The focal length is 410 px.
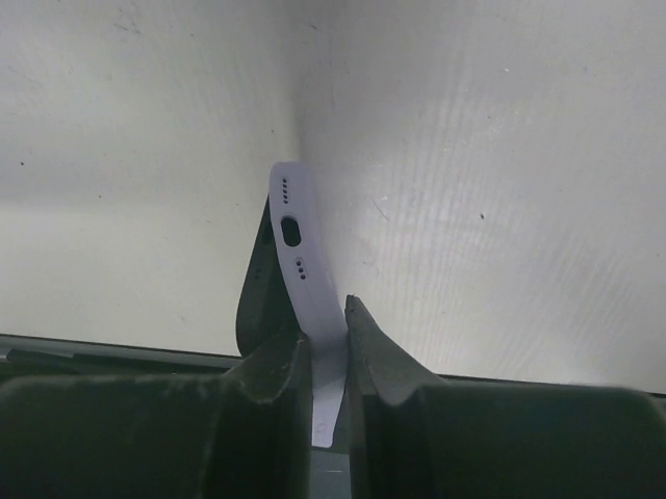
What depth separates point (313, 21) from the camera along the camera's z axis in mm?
135

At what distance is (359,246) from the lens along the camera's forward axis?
208mm

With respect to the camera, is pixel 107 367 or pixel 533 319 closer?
pixel 533 319

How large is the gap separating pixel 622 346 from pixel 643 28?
185 millimetres

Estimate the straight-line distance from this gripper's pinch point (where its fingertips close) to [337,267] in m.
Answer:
0.073

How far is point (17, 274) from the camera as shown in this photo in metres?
0.269

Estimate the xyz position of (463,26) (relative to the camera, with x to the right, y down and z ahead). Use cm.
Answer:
(4.2, -7.4, 13.0)

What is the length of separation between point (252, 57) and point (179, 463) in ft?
0.477

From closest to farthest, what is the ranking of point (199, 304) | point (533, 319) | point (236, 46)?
point (236, 46)
point (533, 319)
point (199, 304)

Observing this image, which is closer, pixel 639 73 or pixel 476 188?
pixel 639 73

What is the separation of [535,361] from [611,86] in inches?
7.11

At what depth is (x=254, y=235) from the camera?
0.212 metres

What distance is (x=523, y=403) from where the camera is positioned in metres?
0.033

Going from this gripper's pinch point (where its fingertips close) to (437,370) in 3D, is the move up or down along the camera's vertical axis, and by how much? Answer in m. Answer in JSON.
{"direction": "down", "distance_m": 0.064}

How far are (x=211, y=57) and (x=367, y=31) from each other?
58 millimetres

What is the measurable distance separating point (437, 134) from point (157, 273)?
18.2 centimetres

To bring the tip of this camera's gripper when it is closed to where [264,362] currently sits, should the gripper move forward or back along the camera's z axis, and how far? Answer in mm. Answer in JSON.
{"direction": "back", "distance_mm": 63}

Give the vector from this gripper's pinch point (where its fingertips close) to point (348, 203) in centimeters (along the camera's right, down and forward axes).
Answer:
(0.8, -4.2, 3.9)

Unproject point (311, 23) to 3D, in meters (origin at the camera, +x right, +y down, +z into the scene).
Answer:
(-0.008, -0.078, 0.135)

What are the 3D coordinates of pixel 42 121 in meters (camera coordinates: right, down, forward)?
(-0.129, -0.059, 0.177)

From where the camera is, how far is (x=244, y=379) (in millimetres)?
75

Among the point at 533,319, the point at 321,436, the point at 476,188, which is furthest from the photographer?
the point at 533,319

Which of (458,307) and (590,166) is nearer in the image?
(590,166)

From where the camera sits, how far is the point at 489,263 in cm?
20.4

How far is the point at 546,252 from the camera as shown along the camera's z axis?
19.4cm

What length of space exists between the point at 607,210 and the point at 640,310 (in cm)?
7.9

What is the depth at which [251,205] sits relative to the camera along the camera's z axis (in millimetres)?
197
